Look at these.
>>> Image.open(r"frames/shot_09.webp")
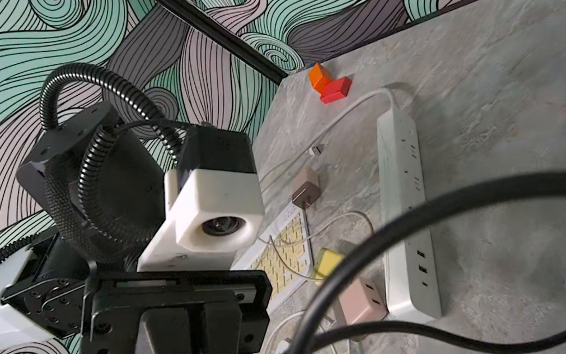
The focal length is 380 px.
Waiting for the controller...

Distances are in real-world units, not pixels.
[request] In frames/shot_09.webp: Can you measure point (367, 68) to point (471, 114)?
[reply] 243 mm
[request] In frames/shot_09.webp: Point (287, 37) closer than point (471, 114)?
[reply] no
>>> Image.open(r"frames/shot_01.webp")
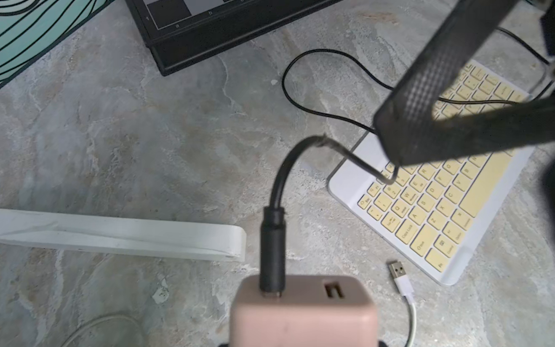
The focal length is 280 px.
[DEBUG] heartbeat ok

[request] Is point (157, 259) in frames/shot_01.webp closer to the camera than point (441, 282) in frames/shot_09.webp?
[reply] yes
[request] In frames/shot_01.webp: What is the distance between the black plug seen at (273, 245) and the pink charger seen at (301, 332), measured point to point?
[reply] 23 mm
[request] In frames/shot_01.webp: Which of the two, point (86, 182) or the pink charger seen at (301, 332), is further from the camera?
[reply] point (86, 182)
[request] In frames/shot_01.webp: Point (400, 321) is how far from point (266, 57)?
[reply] 313 mm
